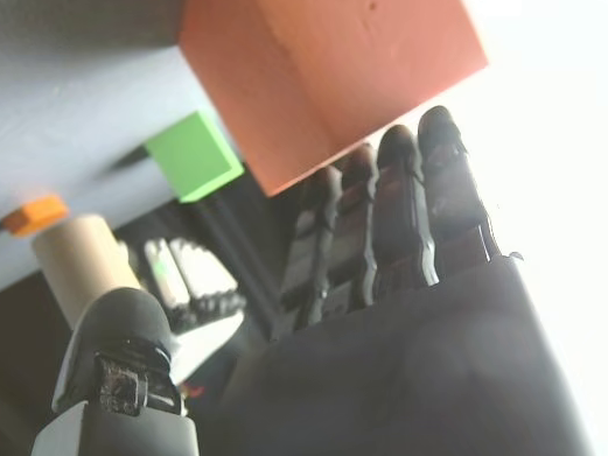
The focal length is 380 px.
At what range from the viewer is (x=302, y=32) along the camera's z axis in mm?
142

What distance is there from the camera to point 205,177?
384 millimetres

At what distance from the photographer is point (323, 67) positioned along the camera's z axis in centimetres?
14.4

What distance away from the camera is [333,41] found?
142 mm

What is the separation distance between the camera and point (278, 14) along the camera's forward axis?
0.467ft
